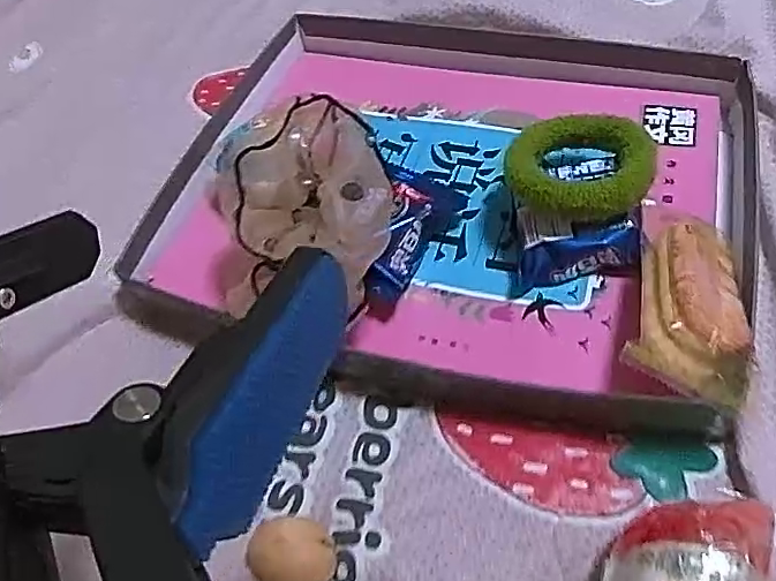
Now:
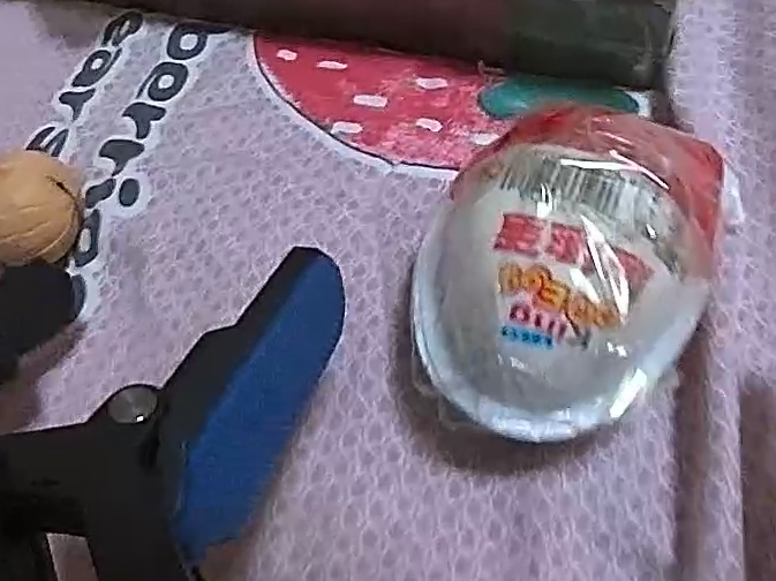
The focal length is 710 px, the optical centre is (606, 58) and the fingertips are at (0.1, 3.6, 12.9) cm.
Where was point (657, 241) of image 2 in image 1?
out of view
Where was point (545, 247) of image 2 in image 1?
out of view
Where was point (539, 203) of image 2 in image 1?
[677, 577]
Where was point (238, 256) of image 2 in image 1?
out of view
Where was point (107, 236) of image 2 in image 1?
[364, 570]
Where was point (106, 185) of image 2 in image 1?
[351, 533]
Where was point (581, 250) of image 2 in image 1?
out of view
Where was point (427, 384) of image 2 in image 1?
out of view
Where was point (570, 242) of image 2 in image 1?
out of view
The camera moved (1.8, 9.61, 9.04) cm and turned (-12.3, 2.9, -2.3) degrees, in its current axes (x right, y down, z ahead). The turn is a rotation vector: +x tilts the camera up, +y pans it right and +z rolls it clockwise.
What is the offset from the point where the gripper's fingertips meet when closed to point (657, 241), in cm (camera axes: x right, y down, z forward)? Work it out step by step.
In image 1: out of view, so can't triangulate
Depth by eye ≈ 11.8 cm
Right of the camera = (x − centre x) × depth / focal length = (657 − 606) × 11.8 / 710 = 0.8 cm
Down from the camera = (y − centre y) × depth / focal length = (241 − 58) × 11.8 / 710 = 3.0 cm
From the fingertips = (right, down, depth) − fingertips = (0.8, 3.0, 11.8) − (0.1, 3.6, 12.9) = (0.7, -0.6, -1.1) cm
Between the fingers? yes
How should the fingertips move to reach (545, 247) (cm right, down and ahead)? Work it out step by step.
In image 1: out of view, so can't triangulate
Depth by eye ≈ 11.0 cm
Right of the camera = (x − centre x) × depth / focal length = (545 − 606) × 11.0 / 710 = -0.9 cm
Down from the camera = (y − centre y) × depth / focal length = (247 − 58) × 11.0 / 710 = 2.9 cm
From the fingertips = (right, down, depth) − fingertips = (-0.9, 2.9, 11.0) − (0.1, 3.6, 12.9) = (-1.0, -0.7, -1.9) cm
Between the fingers? maybe
